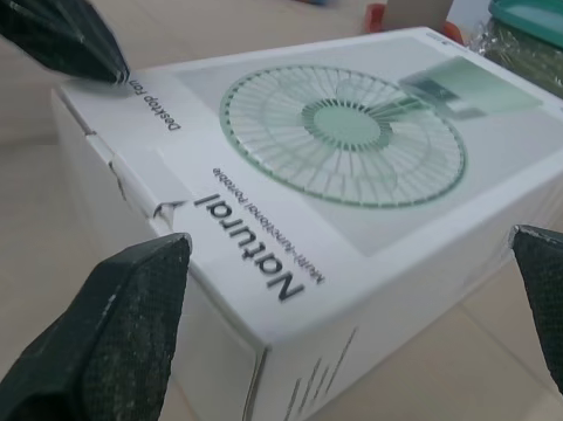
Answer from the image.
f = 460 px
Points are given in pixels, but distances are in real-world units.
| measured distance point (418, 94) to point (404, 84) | 10 mm. |
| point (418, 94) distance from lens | 228 mm. |
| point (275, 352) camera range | 115 mm. |
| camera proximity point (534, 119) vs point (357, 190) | Point (357, 190). |
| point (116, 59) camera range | 181 mm. |
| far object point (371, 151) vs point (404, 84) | Point (404, 84). |
